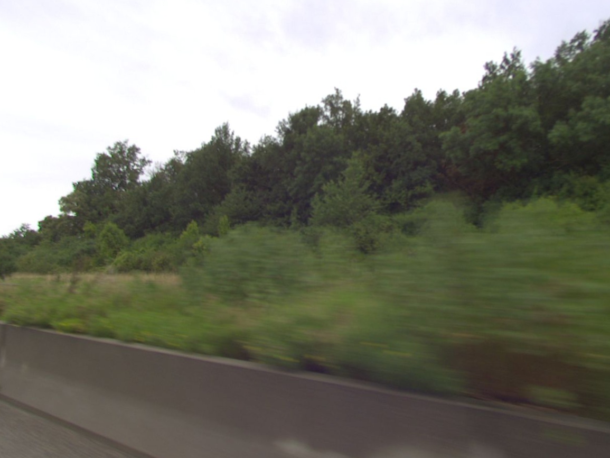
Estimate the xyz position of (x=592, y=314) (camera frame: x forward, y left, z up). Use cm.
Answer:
(218, -119, -34)

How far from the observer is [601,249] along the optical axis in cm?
2575

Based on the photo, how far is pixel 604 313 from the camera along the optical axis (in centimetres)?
214

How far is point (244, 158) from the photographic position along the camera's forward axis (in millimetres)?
60804

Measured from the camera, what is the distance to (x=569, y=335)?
2.29 metres

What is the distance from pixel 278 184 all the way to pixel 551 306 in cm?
5494

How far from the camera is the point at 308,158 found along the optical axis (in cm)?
5040

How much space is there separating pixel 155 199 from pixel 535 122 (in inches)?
2887

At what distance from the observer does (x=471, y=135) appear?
2.72m

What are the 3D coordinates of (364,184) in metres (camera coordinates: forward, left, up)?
(42.94, -4.78, 3.48)

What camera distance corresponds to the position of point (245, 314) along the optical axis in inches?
248

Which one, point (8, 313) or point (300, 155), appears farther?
point (300, 155)

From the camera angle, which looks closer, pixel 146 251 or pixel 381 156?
pixel 381 156

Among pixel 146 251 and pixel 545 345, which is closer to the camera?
pixel 545 345

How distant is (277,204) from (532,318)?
51783 millimetres

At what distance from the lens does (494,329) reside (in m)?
2.46

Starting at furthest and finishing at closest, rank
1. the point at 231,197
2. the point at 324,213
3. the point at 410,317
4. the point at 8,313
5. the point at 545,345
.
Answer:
the point at 231,197 → the point at 324,213 → the point at 8,313 → the point at 410,317 → the point at 545,345

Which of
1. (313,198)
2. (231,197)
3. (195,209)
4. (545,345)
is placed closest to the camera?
(545,345)

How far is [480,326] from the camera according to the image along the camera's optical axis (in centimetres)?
281

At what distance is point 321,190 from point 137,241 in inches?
1106

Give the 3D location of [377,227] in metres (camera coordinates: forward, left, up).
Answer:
(39.49, -5.39, 0.11)

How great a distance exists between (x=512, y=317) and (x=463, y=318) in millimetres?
735

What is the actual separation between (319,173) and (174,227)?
2665cm
